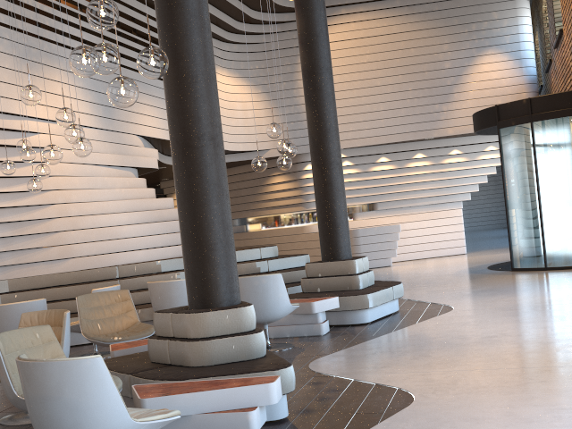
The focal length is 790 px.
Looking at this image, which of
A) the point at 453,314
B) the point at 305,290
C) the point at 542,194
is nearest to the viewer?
the point at 453,314

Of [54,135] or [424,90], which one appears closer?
[54,135]

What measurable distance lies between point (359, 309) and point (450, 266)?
292 inches

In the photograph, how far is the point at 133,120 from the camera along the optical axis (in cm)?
1242

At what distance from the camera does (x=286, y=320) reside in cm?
853

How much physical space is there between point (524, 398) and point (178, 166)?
2.69m

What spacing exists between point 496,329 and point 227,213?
346 cm

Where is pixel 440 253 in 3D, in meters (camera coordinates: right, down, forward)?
(3.64, 0.93, 19.06)

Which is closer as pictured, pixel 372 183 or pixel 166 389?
pixel 166 389

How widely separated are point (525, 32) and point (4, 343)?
602 inches

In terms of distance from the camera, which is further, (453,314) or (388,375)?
(453,314)

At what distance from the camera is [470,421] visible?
4536mm

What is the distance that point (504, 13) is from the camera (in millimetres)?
17482

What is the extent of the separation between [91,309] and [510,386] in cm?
397

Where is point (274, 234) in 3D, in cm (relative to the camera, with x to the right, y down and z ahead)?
(-28, 49, 1918)

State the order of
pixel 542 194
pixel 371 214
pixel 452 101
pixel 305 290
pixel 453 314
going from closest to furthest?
pixel 453 314
pixel 305 290
pixel 542 194
pixel 452 101
pixel 371 214

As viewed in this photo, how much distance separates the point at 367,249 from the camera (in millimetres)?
17611

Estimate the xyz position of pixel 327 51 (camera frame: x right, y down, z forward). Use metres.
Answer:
(0.49, -1.97, 9.72)

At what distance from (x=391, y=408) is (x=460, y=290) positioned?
6683 millimetres

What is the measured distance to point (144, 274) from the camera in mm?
10538

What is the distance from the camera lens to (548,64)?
16.7 m

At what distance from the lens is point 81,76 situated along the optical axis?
4.17m

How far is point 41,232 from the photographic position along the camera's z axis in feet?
32.3
